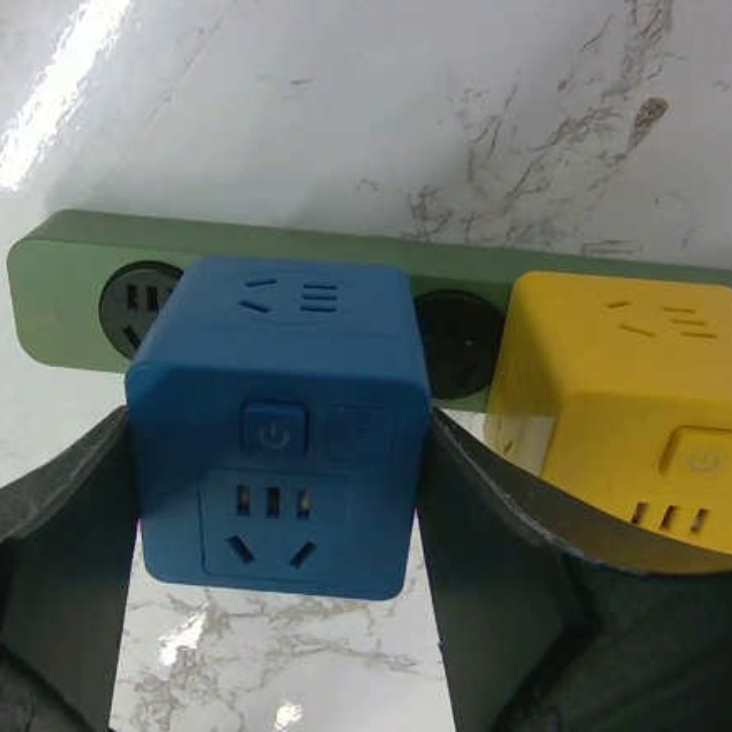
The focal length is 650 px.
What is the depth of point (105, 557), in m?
0.113
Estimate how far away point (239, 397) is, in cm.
12.7
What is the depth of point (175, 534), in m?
0.143
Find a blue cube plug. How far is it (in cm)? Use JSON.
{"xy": [282, 424], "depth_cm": 12.7}
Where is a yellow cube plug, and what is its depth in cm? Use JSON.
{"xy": [664, 416], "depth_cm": 13.0}
